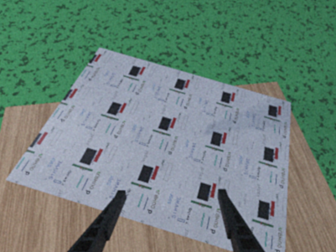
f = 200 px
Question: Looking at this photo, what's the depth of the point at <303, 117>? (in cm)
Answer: Roughly 26.7 cm

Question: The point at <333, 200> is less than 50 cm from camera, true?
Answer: Yes

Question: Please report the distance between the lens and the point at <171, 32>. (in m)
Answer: Roughly 0.342 m

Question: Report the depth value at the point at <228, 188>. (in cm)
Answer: Roughly 21.8 cm

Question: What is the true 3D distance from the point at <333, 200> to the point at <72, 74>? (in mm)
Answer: Roughly 370 mm

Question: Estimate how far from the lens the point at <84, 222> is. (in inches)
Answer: Roughly 8.0 in

